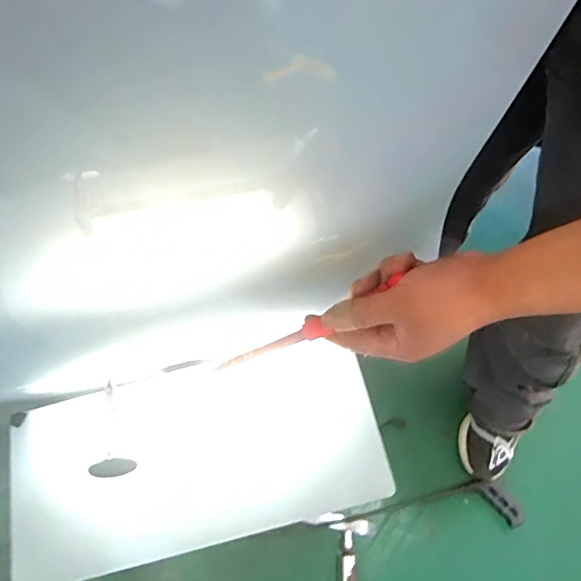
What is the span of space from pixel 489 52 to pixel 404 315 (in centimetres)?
21.7

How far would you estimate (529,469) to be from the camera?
119.6 cm

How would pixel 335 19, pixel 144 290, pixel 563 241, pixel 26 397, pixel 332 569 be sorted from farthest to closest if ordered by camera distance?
pixel 332 569
pixel 26 397
pixel 144 290
pixel 335 19
pixel 563 241

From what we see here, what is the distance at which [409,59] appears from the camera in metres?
0.39

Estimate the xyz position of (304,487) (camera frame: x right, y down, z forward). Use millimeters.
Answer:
(16, 214, 543)

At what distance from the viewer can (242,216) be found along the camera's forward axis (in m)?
0.44

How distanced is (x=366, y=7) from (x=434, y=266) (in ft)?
0.70

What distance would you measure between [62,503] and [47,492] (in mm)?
20

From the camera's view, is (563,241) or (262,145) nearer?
(563,241)

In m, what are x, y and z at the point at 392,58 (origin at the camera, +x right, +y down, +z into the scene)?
(0.085, -0.193, 0.396)

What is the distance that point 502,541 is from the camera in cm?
109.4

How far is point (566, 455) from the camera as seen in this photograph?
1210mm

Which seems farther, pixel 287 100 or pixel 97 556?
pixel 97 556

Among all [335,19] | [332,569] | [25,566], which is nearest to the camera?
[335,19]

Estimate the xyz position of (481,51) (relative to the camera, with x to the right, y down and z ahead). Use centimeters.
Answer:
(15.1, -18.8, 37.4)

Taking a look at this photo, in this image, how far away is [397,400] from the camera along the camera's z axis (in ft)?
3.81

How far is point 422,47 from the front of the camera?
1.272 feet

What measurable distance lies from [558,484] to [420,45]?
114.7cm

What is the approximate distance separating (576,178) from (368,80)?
25.0cm

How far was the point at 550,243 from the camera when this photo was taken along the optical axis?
34.8 cm

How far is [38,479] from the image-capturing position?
551 millimetres

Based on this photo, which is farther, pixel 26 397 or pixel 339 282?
pixel 26 397

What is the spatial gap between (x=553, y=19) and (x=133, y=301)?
397mm
